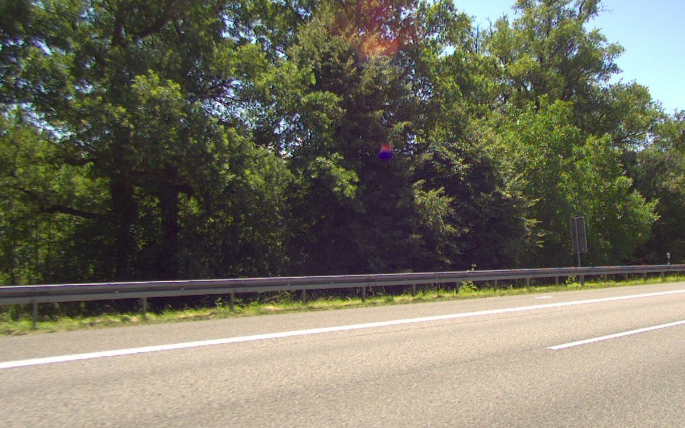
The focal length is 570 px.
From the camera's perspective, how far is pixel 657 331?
380 inches

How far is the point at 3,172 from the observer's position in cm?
3090

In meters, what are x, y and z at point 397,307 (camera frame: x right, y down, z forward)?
(1.40, 2.27, 14.10)

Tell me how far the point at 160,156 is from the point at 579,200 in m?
26.2

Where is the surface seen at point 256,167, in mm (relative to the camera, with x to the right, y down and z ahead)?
(-3013, -1589, 20548)

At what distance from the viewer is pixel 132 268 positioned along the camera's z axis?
2210 centimetres

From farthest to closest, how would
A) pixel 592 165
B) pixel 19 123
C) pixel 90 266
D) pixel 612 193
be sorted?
pixel 612 193 > pixel 592 165 > pixel 19 123 > pixel 90 266

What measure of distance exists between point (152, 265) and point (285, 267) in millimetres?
6339

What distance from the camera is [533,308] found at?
13534 millimetres

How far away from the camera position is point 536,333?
9.46 m

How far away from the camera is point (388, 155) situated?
81.6 feet

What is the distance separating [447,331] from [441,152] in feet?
63.6

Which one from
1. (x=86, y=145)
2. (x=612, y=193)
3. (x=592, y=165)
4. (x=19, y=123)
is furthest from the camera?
(x=612, y=193)

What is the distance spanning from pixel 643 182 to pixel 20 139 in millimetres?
42863

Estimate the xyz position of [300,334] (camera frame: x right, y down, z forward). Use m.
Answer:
(-0.70, 2.00, 9.67)

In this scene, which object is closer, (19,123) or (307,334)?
(307,334)

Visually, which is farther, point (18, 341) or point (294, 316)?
point (294, 316)

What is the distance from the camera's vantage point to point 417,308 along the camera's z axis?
13.8 metres

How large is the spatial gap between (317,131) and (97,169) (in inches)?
345

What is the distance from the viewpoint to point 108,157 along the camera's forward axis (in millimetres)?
20707

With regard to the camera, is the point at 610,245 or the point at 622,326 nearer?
the point at 622,326

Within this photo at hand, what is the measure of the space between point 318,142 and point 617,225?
22821 millimetres

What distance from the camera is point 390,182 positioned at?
2530cm
